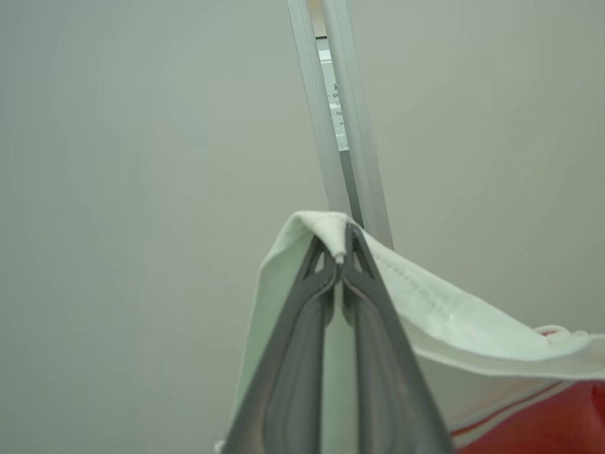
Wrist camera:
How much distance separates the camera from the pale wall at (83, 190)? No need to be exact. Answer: Approximately 14 in.
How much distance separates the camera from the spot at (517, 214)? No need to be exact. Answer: Approximately 16 in.
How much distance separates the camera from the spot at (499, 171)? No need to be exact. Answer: Approximately 15 in.
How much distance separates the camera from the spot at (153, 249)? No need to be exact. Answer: Approximately 15 in.
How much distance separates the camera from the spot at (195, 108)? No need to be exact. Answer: Approximately 15 in.
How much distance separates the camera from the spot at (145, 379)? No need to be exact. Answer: Approximately 16 in.
